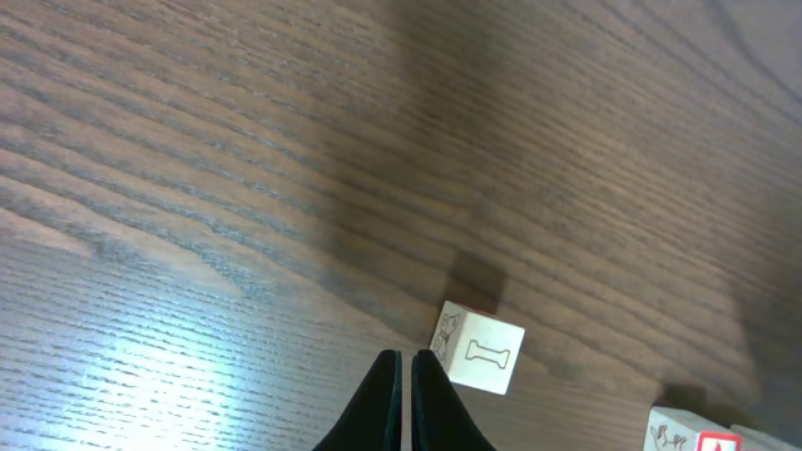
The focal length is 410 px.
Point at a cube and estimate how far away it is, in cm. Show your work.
Location: (474, 346)
Opposite edges: (434, 336), (514, 363)
Size in the image = sqrt((514 - 434)**2 + (363 - 336)**2) = 84 px
Physical size ~ 3.7 cm
Depth = focal length * physical size / size in the image = 410 * 3.7 / 84 = 18.1 cm
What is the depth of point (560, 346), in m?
0.219
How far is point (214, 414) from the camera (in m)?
0.175
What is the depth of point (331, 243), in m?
0.187
